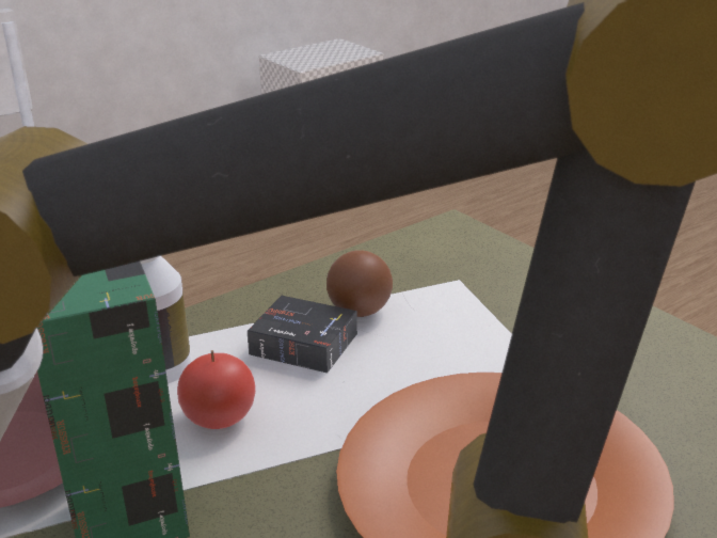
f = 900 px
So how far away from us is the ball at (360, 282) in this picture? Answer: Approximately 87.0cm.
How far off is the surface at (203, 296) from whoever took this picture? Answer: Approximately 269.6cm.
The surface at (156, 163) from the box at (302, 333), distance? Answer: Approximately 48.7cm.
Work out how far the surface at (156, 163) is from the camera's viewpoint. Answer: Approximately 36.0cm.
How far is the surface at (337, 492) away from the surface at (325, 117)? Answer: Approximately 42.0cm.
